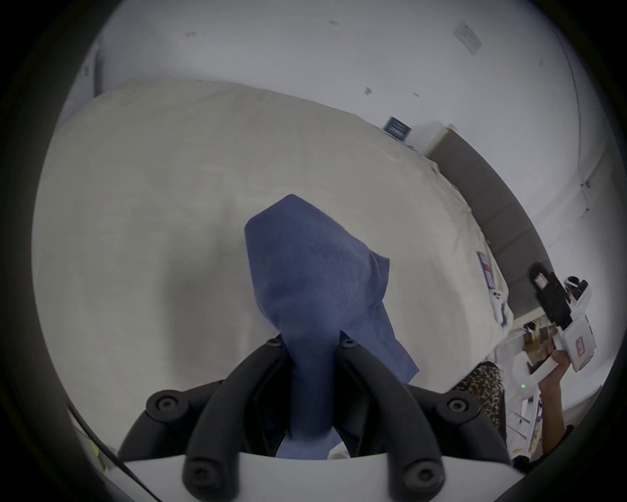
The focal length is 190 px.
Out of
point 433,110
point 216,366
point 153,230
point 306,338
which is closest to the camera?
point 306,338

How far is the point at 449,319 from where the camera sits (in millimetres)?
323

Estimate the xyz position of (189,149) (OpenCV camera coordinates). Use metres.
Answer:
(-0.227, -0.186, 0.254)

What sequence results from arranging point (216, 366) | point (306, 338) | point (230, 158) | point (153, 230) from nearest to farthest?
point (306, 338)
point (216, 366)
point (153, 230)
point (230, 158)

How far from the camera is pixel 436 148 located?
3.032ft

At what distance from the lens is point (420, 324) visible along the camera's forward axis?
0.917 ft

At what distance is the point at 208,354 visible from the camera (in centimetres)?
14.6

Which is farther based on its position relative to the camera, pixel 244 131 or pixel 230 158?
pixel 244 131

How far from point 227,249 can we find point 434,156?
51.85 inches

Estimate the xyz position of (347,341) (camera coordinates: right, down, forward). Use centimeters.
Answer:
(1.9, 5.0, 9.5)

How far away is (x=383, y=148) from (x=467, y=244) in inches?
20.12

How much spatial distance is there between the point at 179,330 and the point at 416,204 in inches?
24.08

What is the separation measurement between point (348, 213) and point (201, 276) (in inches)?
10.30

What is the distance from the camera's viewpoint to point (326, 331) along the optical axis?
0.097 meters

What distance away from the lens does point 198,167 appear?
24.4 cm

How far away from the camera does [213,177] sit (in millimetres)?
248

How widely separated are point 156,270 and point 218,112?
17.31 inches

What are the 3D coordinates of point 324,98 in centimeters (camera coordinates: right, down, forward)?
(5.5, -81.4, 76.1)

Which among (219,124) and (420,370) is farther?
(219,124)

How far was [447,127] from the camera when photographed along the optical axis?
2.718ft

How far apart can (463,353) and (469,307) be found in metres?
0.148

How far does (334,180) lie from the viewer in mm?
367

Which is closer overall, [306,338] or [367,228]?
[306,338]
